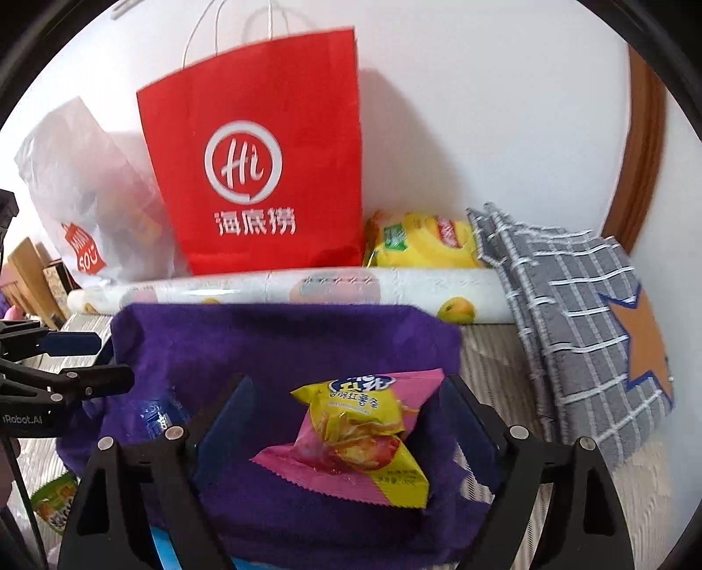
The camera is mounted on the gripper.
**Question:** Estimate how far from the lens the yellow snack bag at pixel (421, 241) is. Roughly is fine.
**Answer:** 30 cm

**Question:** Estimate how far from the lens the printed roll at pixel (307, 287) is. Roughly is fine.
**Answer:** 25 cm

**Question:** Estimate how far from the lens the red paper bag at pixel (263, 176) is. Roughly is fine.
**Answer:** 23 cm

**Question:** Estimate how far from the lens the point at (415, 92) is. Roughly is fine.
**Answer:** 24 cm

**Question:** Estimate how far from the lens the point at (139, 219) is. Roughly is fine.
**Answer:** 26 cm

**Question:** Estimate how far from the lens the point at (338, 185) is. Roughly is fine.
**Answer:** 23 cm

